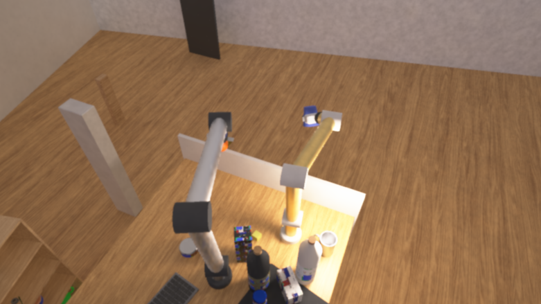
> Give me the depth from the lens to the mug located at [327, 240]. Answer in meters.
Estimated at 1.52 m.
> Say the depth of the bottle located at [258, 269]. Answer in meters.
I'd say 1.20 m.
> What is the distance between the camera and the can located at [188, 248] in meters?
I'd estimate 1.48 m.
